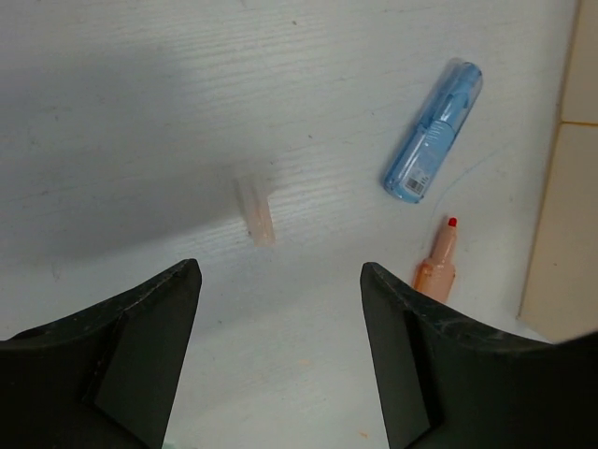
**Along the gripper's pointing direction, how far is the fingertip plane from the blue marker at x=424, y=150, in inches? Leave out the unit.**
3.4

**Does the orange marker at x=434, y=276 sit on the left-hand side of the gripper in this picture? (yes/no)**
No.

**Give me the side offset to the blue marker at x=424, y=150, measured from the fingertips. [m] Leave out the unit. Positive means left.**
-0.081

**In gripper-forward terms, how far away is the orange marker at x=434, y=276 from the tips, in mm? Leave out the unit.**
51

